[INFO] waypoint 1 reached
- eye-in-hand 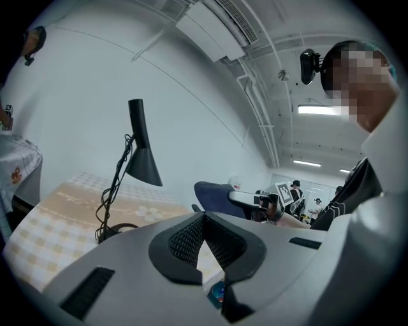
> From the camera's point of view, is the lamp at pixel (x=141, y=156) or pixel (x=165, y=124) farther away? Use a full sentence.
For pixel (x=165, y=124) versus the lamp at pixel (x=141, y=156), the deeper object is pixel (x=165, y=124).
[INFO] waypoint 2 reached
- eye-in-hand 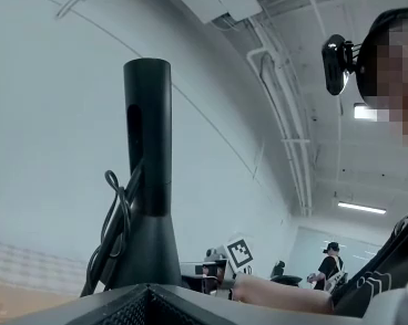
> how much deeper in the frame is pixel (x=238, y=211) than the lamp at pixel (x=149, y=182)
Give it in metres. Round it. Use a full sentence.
The additional distance from the camera to pixel (x=238, y=211), beyond the lamp at pixel (x=149, y=182), is 2.0m.
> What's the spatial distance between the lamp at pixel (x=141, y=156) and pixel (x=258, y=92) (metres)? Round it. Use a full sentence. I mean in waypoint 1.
The straight-line distance between the lamp at pixel (x=141, y=156) and pixel (x=258, y=92) is 2.0m.
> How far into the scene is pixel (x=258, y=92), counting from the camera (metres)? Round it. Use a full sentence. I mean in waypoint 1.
From the look of it, pixel (x=258, y=92) is 1.3m from the camera.
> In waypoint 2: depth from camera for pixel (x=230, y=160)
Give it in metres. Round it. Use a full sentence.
Looking through the camera, pixel (x=230, y=160) is about 2.0m away.
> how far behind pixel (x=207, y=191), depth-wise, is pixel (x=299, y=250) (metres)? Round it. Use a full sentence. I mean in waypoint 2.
Pixel (x=299, y=250) sits deeper in the scene than pixel (x=207, y=191), by 2.8m.
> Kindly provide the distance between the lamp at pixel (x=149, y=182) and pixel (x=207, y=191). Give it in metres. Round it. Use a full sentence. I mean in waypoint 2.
As the crow flies, the lamp at pixel (x=149, y=182) to pixel (x=207, y=191) is 1.5m.
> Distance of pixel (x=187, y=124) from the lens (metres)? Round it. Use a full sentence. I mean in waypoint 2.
Pixel (x=187, y=124) is at a depth of 1.4m.
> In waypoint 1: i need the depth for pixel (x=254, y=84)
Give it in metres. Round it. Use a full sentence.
Pixel (x=254, y=84) sits 1.3m from the camera.
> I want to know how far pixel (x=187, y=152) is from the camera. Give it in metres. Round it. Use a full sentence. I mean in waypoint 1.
The range from the camera to pixel (x=187, y=152) is 1.3m.
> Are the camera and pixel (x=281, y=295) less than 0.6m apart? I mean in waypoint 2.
yes
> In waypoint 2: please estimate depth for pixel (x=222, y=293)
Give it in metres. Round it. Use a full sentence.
The camera's distance to pixel (x=222, y=293) comes out to 0.3m.
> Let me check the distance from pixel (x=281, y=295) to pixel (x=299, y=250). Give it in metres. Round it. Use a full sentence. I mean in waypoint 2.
A straight line from pixel (x=281, y=295) to pixel (x=299, y=250) would be 5.4m long.
